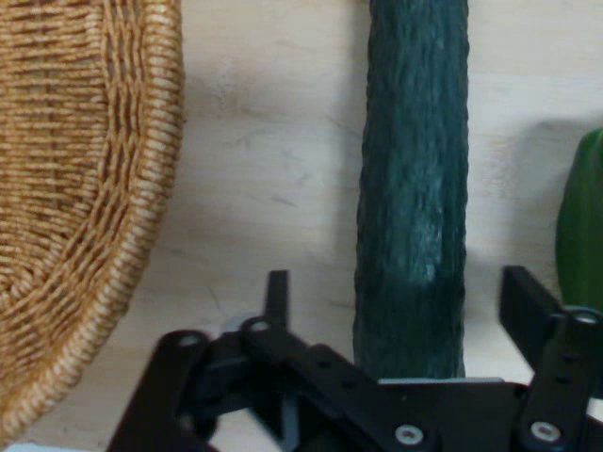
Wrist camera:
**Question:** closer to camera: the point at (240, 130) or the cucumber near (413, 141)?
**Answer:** the cucumber near (413, 141)

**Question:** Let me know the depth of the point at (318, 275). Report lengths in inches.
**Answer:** about 9.1 inches

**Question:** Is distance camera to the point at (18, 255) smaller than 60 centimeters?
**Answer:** yes

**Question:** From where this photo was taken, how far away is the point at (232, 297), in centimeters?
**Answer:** about 23.4 centimeters

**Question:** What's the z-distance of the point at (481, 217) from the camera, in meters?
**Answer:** about 0.226 meters

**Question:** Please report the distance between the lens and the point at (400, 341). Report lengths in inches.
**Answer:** about 7.5 inches

